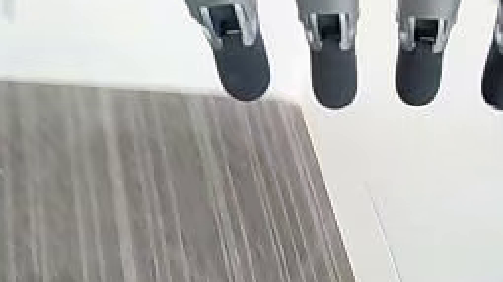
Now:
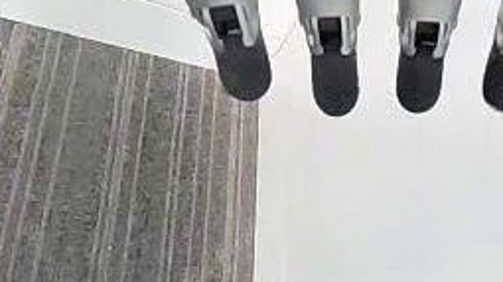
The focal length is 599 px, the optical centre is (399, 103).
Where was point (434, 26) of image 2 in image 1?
on the gripper
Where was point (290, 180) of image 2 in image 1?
[363, 174]
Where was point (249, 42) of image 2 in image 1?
on the gripper
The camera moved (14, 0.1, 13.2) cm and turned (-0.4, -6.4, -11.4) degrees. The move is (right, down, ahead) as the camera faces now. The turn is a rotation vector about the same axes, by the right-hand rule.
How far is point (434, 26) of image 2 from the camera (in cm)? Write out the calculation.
In image 1: it moves with the camera, so can't triangulate
Estimated depth ≈ 16.2 cm
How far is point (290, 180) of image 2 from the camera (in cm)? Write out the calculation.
In image 1: (363, 174)
Lens distortion: small
With the camera's turn undone = (363, 174) rotated by (0.4, 6.4, 11.4) degrees = (417, 168)
Parallax in x = 417 − 290 = 127 px
Pixels from centre = 417 − 399 = 18 px
Depth = (focal length × move right − pixels from centre × move ahead) / parallax = (599 × 14 − 18 × 13.2) / 127 = (8386 − 237.6) / 127 = 8148.4 / 127 = 64.2 cm
